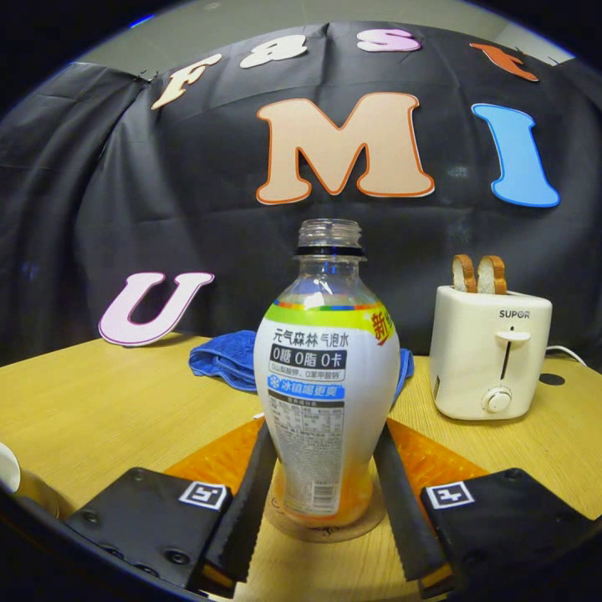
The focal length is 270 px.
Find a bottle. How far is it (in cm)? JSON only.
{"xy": [325, 345], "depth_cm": 9.4}
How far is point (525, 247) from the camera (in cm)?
46.5
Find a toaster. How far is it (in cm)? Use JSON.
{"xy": [504, 360], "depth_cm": 23.5}
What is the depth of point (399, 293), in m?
0.53
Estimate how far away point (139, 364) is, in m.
0.40
